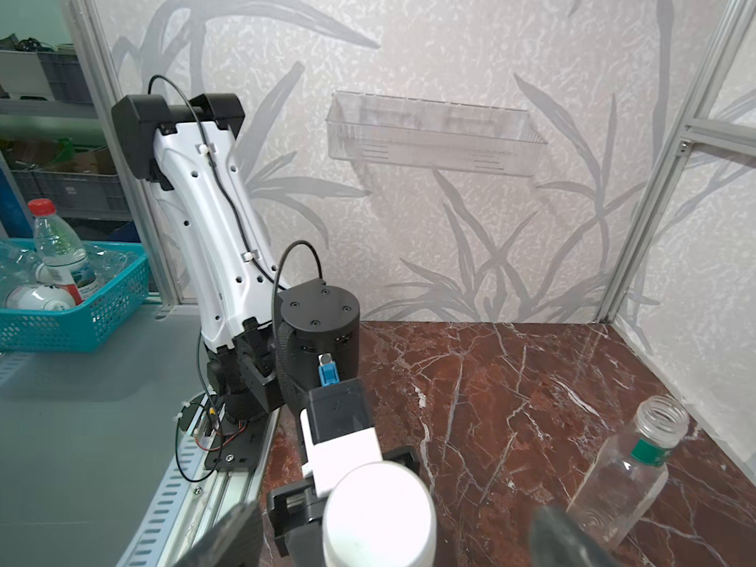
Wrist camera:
end effector tip to the label near (651,454) distance: 14.5 in
fingertip plane to the white cap near (378,509): 0.8 in
the white cap near (378,509) lateral displacement: 0.2 in left
